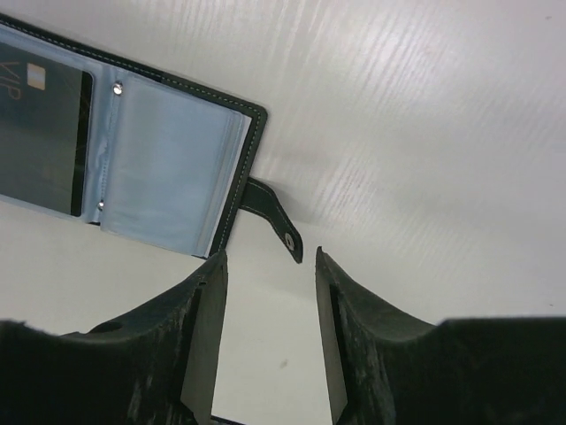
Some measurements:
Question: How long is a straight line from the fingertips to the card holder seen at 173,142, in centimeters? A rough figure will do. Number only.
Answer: 9

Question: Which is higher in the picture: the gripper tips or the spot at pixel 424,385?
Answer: the gripper tips

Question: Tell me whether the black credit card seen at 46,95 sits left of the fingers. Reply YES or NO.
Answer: YES

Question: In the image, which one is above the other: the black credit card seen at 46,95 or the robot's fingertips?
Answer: the black credit card seen at 46,95

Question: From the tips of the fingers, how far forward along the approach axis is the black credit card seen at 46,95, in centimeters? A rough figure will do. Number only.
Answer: 8

